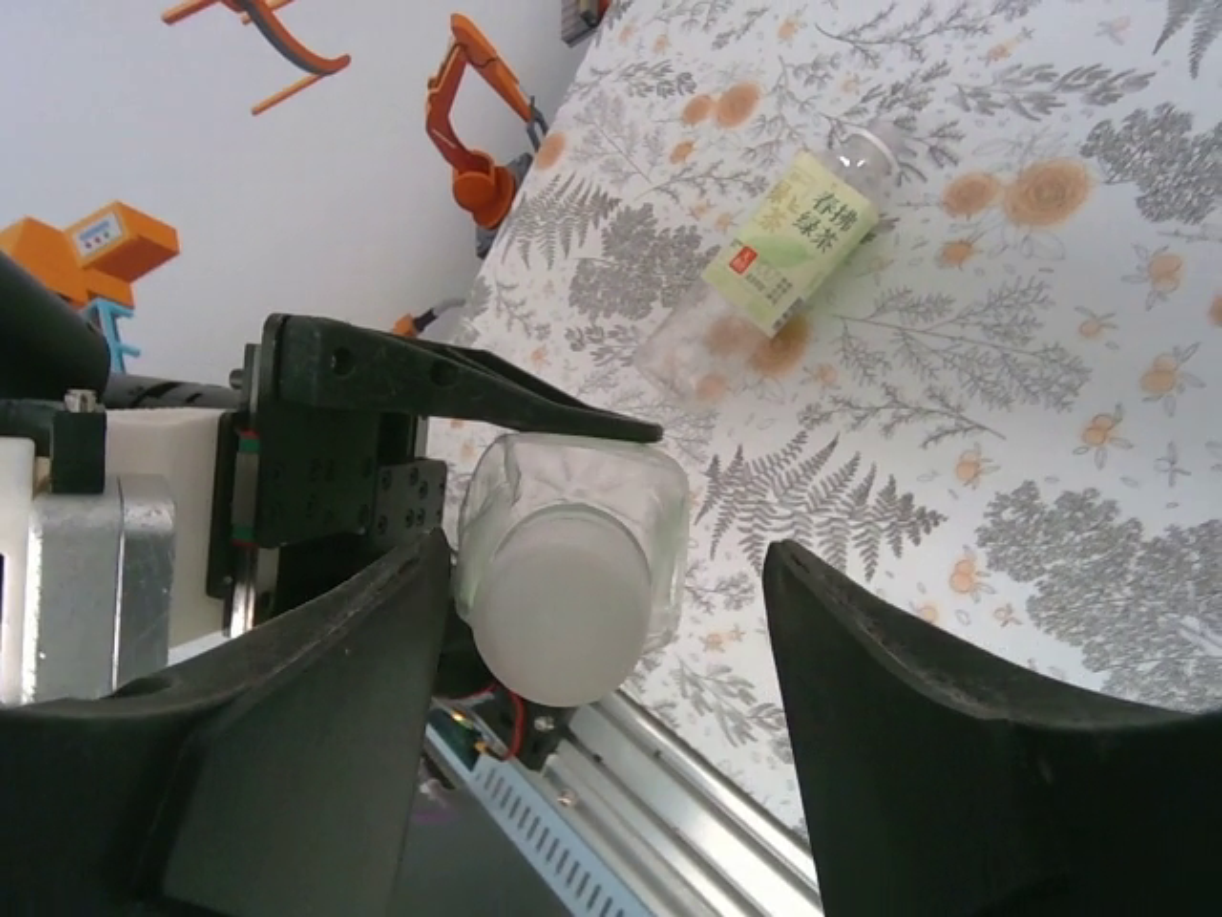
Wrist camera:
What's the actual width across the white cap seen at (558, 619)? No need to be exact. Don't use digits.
three centimetres

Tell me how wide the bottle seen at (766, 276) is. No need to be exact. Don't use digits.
six centimetres

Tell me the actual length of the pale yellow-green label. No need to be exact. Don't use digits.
ten centimetres

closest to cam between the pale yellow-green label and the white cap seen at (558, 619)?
the white cap

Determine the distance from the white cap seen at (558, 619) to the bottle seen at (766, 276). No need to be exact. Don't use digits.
thirty-seven centimetres

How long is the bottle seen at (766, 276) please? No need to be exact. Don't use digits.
twenty-three centimetres

